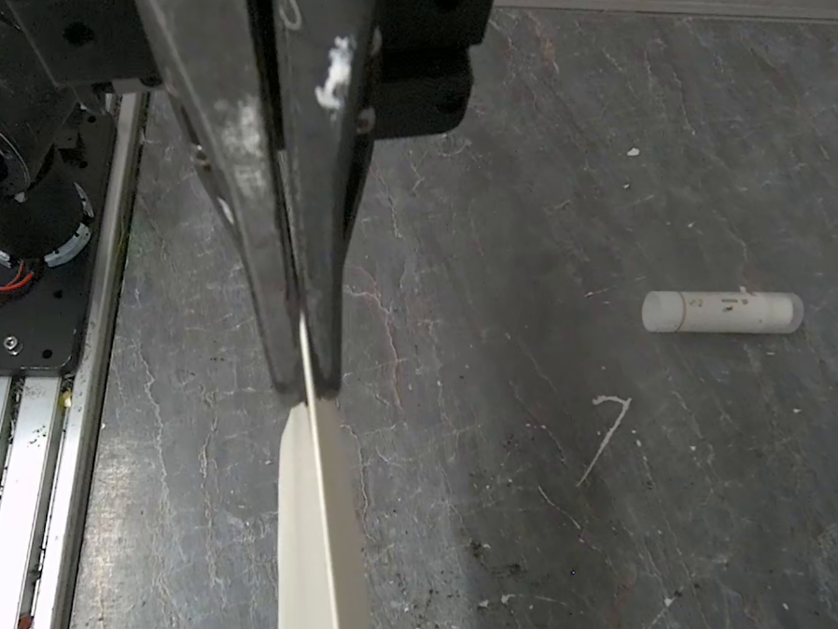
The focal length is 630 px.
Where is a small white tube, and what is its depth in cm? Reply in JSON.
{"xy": [674, 312], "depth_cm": 40.6}
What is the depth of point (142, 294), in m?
0.41
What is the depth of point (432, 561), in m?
0.36
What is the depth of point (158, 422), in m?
0.38
